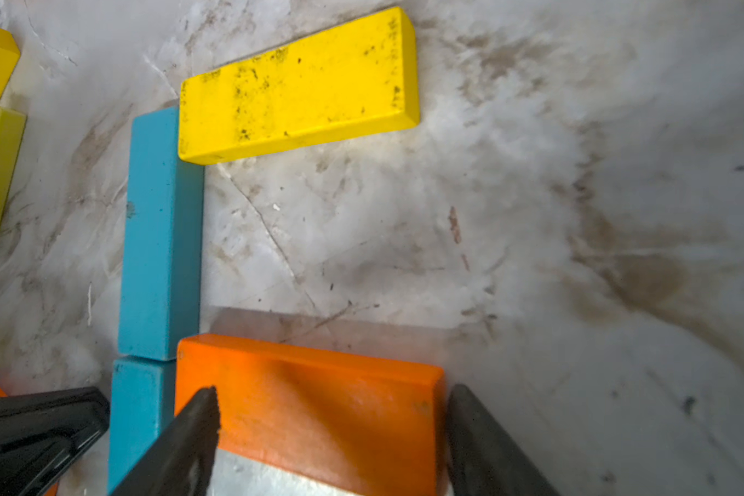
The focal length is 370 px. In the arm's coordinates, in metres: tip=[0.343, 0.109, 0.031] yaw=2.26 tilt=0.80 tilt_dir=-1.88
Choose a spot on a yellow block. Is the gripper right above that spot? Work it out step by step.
Yellow block: pixel (298, 86)
Spot straight below the gripper: (339, 405)
Gap right in the picture: about -0.013 m
Gap up in the picture: about 0.085 m
Picture right, in the arm's axes = (cos(yaw), sin(yaw)) = (cos(2.26), sin(2.26)) = (-0.636, 0.772)
Picture up, in the arm's axes = (-sin(yaw), cos(yaw)) = (-0.772, -0.636)
Move = gap right * picture right + gap up * picture up = -0.013 * (-0.636, 0.772) + 0.085 * (-0.772, -0.636) = (-0.057, -0.064) m
New position = tip + move = (0.343, 0.109) + (-0.057, -0.064) = (0.286, 0.045) m
Length of the move = sqrt((-0.057)^2 + (-0.064)^2) = 0.086 m
Lined up (within 0.02 m)? 0.086 >= 0.02, so no
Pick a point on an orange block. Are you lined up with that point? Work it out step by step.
Orange block: pixel (314, 412)
Spot straight below the gripper: (339, 405)
Gap right in the picture: about -0.008 m
Gap up in the picture: about -0.003 m
Picture right, in the arm's axes = (cos(yaw), sin(yaw)) = (cos(2.26), sin(2.26)) = (-0.636, 0.772)
Picture up, in the arm's axes = (-sin(yaw), cos(yaw)) = (-0.772, -0.636)
Move = gap right * picture right + gap up * picture up = -0.008 * (-0.636, 0.772) + (-0.003) * (-0.772, -0.636) = (0.007, -0.004) m
New position = tip + move = (0.343, 0.109) + (0.007, -0.004) = (0.350, 0.105) m
Length of the move = sqrt(0.007^2 + (-0.004)^2) = 0.008 m
Lined up (within 0.02 m)? 0.008 < 0.02, so yes
